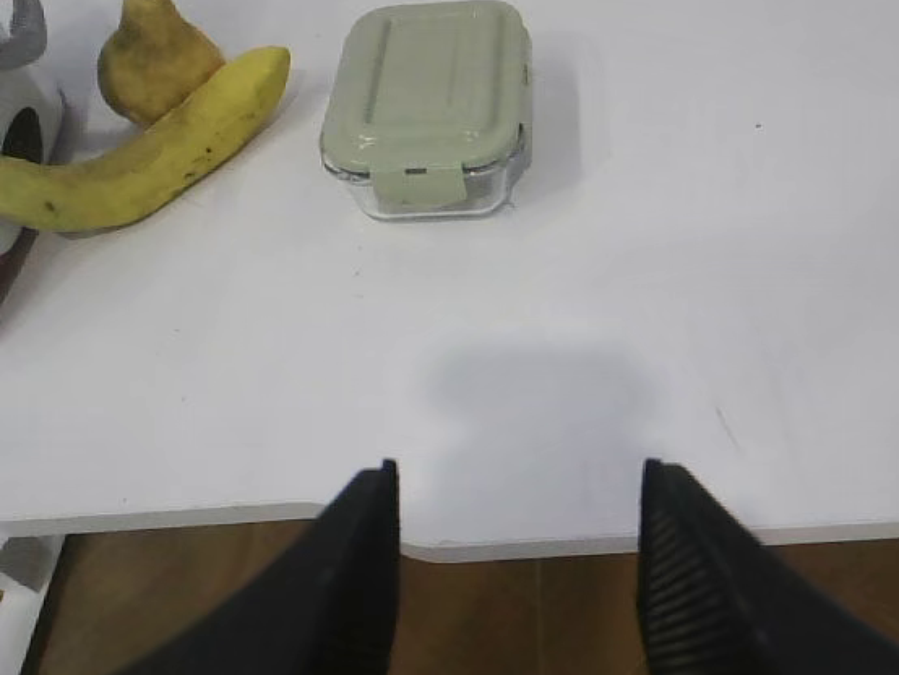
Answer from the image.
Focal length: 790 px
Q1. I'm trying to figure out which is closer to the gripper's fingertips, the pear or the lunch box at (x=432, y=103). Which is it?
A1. the lunch box

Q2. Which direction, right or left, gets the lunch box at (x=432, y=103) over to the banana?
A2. left

